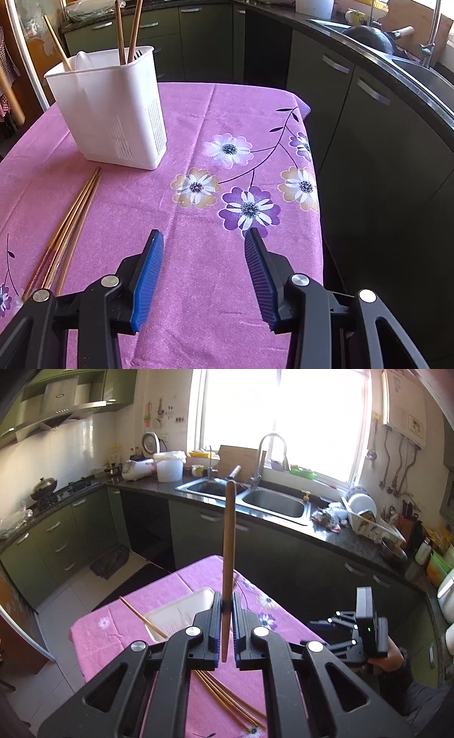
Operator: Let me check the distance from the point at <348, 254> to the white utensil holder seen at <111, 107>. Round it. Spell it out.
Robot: eighty-eight centimetres
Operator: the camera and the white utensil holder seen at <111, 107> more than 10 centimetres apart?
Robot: yes
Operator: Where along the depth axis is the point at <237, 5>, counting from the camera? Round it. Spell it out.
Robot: one hundred twenty-six centimetres
